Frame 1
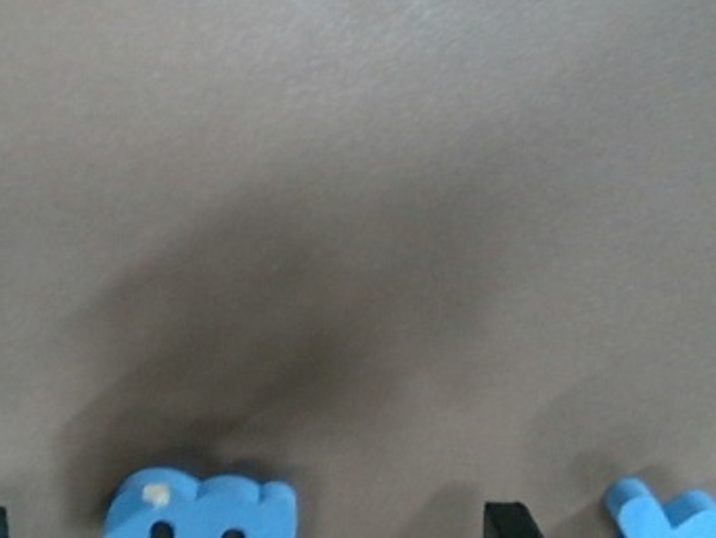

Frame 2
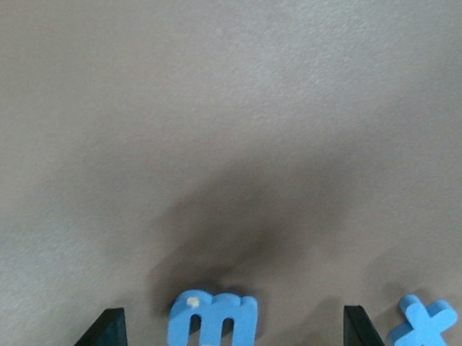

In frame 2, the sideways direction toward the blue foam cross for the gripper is right.
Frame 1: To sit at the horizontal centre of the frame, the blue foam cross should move left.
